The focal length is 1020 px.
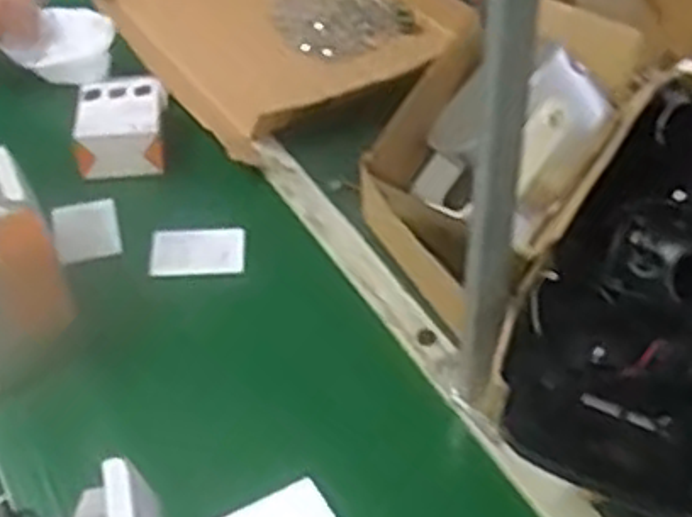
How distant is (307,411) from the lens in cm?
99.2

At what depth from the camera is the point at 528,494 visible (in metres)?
0.823

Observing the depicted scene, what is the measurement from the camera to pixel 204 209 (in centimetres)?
113.3

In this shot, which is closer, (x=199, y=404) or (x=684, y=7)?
(x=199, y=404)

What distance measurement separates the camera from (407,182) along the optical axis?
99.5 cm

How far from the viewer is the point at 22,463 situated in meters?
0.876

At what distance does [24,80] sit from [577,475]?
3.538 feet

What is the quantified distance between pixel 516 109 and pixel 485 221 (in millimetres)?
98

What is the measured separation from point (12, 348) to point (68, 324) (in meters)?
0.070

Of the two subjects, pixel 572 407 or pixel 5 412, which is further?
pixel 5 412

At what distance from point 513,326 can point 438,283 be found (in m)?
0.203

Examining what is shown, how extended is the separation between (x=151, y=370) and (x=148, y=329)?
5.4 centimetres

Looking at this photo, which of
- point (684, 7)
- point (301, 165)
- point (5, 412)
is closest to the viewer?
point (5, 412)

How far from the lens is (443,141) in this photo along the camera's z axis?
3.269 ft

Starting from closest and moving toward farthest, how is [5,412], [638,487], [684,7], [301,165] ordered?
[638,487], [5,412], [301,165], [684,7]

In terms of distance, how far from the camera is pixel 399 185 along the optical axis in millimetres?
994

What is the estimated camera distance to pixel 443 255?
3.308 ft

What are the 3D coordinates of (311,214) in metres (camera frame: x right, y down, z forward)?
(-0.038, -0.048, 1.114)

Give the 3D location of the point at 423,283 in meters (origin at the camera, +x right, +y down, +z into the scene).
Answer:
(0.077, 0.026, 1.029)

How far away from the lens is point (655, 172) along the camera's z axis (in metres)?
0.962

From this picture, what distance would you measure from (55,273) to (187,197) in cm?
20.4

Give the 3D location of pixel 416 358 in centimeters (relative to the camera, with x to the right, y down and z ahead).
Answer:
(6.6, 9.5, 96.8)

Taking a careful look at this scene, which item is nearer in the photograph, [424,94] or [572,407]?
[572,407]
